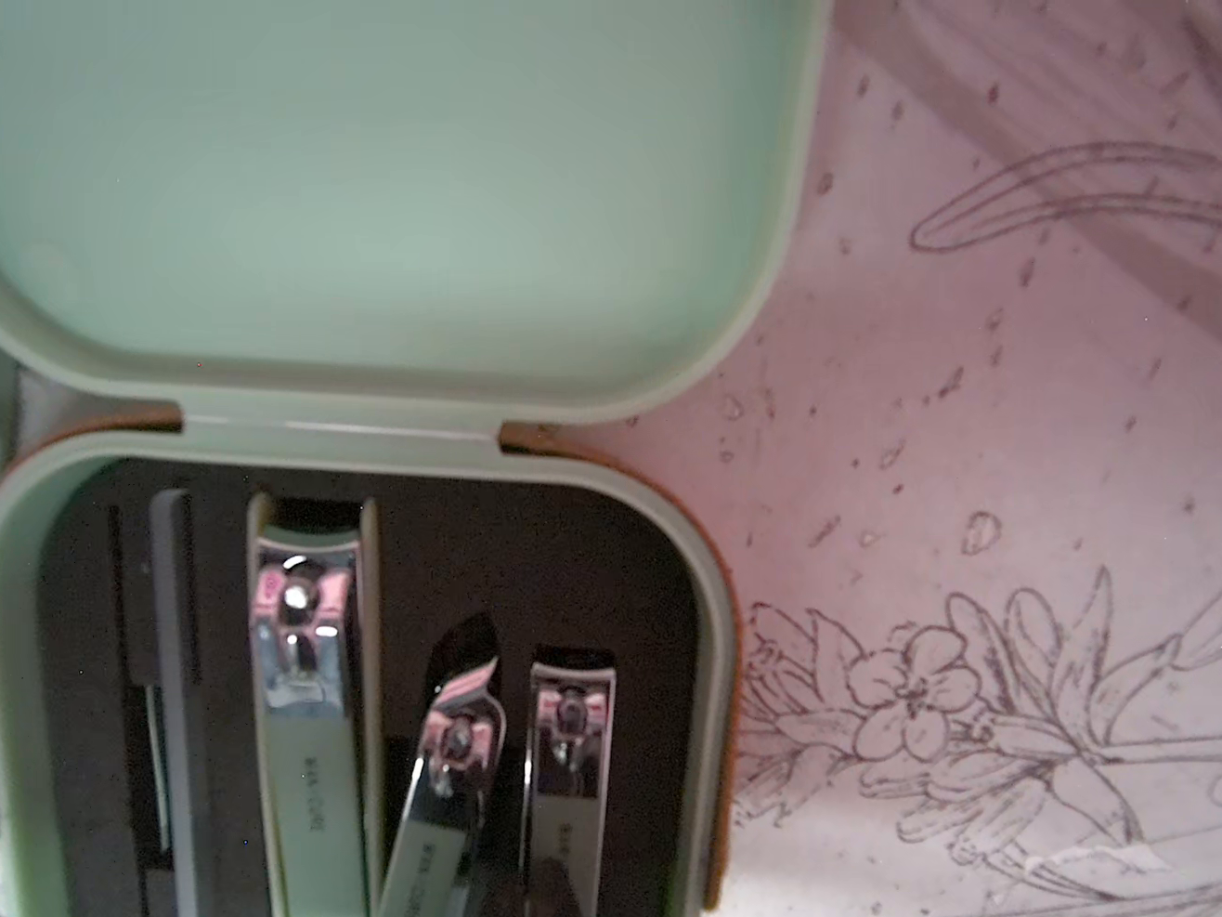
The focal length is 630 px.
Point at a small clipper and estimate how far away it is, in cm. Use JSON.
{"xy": [572, 690], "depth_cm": 9.1}
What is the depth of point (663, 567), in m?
0.087
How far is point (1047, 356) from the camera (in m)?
0.093
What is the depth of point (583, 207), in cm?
8.0
